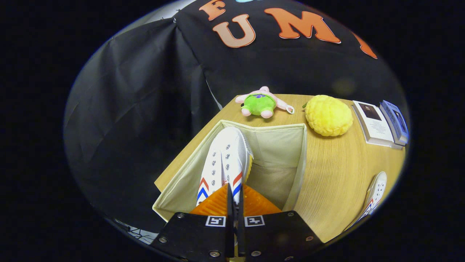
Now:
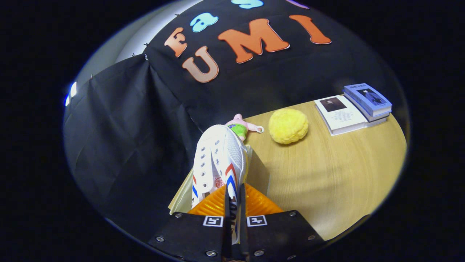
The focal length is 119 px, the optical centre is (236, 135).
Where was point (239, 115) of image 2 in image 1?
[266, 87]
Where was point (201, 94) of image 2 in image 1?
[226, 58]
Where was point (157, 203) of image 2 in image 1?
[144, 172]
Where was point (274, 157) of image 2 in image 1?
[307, 146]
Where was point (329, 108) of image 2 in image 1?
[367, 114]
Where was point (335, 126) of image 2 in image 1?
[372, 134]
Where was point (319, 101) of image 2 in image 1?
[358, 103]
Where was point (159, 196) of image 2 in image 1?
[149, 164]
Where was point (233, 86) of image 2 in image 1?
[267, 57]
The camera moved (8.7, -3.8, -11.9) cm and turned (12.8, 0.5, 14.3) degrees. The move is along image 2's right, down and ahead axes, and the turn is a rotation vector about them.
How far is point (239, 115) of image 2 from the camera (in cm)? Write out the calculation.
Match in image 1: (266, 87)
Lens distortion: too large to triangulate
Depth: about 79.9 cm
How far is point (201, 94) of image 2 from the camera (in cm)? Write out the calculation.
Match in image 1: (226, 58)
Lens distortion: too large to triangulate
Depth: about 95.1 cm
